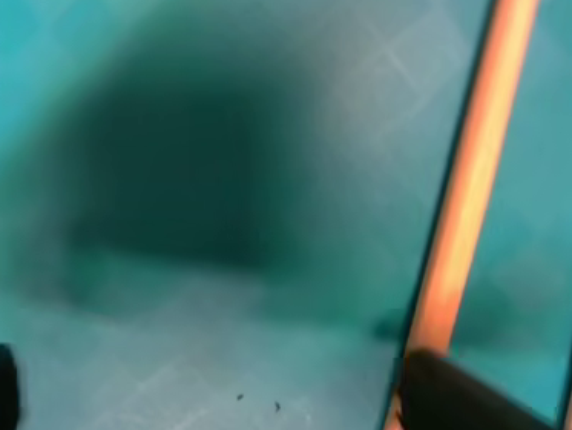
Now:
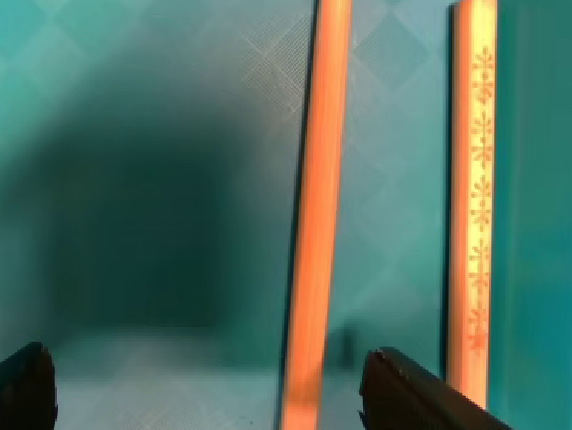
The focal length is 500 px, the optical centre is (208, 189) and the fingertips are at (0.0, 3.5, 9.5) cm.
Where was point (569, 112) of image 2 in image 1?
out of view
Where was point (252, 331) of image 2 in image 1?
[360, 288]
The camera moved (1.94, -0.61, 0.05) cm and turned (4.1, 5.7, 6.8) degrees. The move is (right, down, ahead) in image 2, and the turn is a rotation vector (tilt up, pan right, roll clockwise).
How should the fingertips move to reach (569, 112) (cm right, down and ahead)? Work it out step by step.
Same point in image 1: out of view, so can't triangulate
Depth ≈ 9.2 cm
Right of the camera = (x - centre x) × depth / focal length = (569 - 208) × 9.2 / 500 = 6.6 cm
Down from the camera = (y - centre y) × depth / focal length = (112 - 189) × 9.2 / 500 = -1.4 cm
From the fingertips = (right, down, depth) - fingertips = (6.6, -1.4, 9.2) - (0.0, 3.5, 9.5) = (6.6, -4.9, -0.3) cm
Is that point where the fingertips would close? no
